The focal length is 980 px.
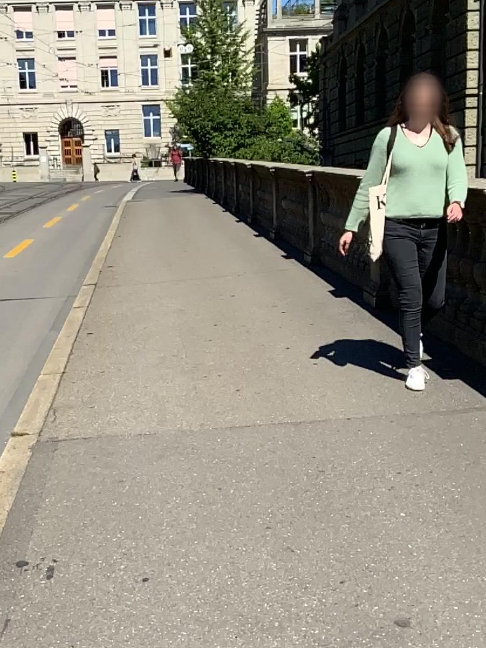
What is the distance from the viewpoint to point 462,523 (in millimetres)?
3621

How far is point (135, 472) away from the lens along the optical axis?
4.34m

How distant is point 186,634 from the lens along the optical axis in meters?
2.83

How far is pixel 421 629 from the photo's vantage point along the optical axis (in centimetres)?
281

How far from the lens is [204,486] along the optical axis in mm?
4135

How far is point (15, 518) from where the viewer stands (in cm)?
384

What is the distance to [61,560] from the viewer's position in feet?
11.2

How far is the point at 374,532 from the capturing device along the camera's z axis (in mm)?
3563
